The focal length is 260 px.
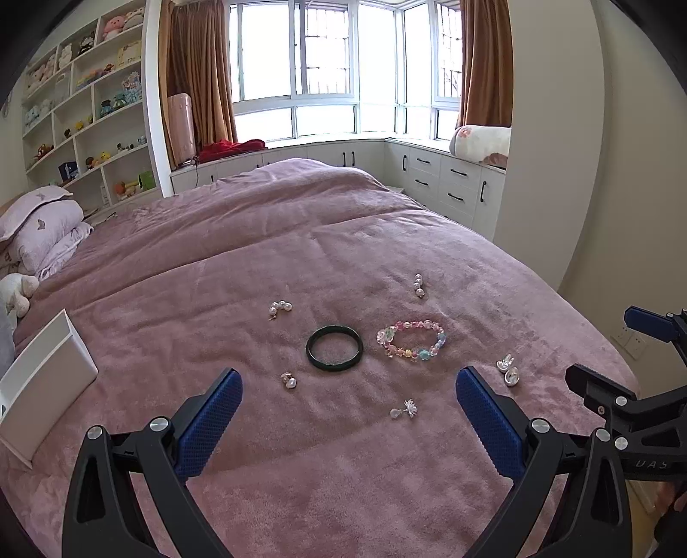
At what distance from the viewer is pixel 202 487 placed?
0.590ft

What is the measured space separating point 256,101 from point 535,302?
2586 millimetres

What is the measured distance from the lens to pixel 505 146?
3.332 feet

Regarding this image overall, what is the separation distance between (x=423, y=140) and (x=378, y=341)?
238.3 centimetres

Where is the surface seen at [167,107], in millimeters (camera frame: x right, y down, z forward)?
(-1288, -1351, 1191)

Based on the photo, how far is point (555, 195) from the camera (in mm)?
659

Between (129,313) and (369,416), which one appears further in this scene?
(129,313)

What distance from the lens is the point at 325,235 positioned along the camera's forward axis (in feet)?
1.888

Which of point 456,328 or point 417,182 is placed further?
point 417,182

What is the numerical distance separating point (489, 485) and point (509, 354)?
0.172 m

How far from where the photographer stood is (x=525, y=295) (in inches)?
14.98

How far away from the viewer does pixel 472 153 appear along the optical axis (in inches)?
47.76

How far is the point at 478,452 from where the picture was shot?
0.652 feet

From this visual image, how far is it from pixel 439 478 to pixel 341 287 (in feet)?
1.017

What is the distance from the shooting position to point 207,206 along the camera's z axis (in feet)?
2.320

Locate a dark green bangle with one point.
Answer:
[334, 347]

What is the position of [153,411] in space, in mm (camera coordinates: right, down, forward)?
(-242, 145, 241)

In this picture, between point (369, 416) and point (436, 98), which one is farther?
point (436, 98)
